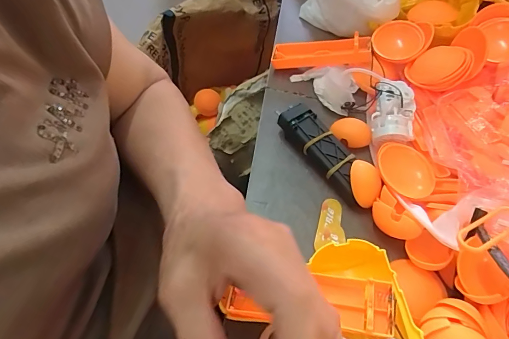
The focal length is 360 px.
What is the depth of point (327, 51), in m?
0.398
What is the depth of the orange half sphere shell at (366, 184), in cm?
31.5
